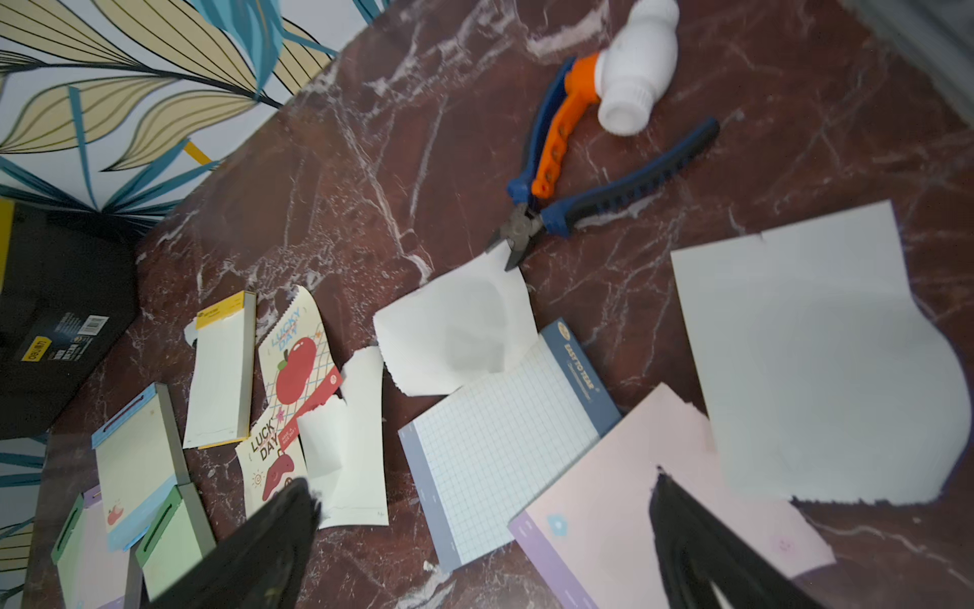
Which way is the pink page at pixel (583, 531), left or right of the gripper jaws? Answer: right
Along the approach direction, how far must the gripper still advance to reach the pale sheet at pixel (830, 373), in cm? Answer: 7.3cm
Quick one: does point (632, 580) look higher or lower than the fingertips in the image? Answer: lower
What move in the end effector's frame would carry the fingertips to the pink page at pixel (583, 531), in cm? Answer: right: 5.7cm, then down: 10.4cm, then forward: 5.4cm
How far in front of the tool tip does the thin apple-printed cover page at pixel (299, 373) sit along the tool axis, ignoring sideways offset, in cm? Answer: 19.5cm
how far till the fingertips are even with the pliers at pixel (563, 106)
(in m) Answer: 0.208m
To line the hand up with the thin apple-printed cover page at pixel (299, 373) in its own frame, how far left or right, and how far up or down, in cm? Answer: left: 17.1cm, then down: 11.4cm
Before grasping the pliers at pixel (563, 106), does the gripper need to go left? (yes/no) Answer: no
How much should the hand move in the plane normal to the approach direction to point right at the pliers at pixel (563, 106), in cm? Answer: right: 5.7cm, then up: 9.3cm
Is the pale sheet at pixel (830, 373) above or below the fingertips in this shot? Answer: above
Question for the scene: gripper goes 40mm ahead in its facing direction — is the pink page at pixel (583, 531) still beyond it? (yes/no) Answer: yes
